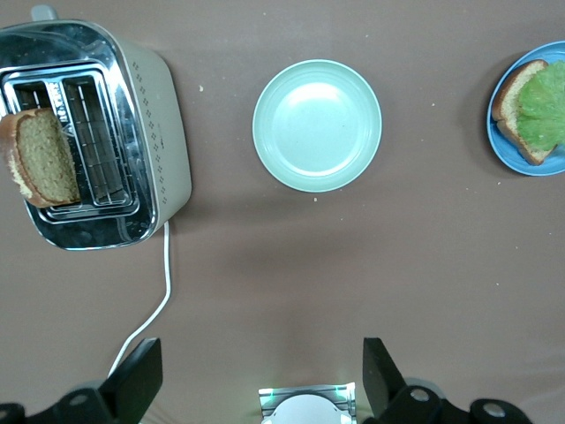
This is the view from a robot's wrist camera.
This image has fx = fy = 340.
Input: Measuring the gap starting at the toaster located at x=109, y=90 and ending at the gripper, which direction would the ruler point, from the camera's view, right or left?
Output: right
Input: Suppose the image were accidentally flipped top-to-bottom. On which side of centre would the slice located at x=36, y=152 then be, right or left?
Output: left
